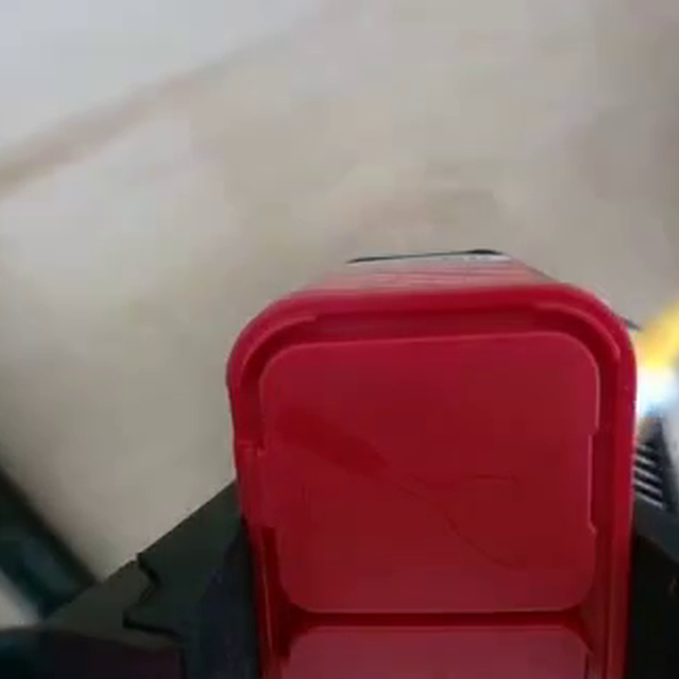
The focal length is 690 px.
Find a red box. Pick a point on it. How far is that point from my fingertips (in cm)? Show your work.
Where the fingertips would meet: at (427, 502), depth ≈ 11.0 cm
Red box: at (427, 521), depth ≈ 8.0 cm
Ahead = object depth − fingertip depth = 8.0 − 11.0 = -3.0 cm
Right of the fingertips ≈ -0.3 cm
Down from the fingertips ≈ -0.3 cm
Straight-line distance = √(ahead² + right² + down²) = √((-3.0)² + (-0.3)² + (-0.3)²) = 3.0 cm
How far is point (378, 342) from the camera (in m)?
0.075
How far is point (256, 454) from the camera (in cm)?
8.1
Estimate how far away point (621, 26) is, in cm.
23.6
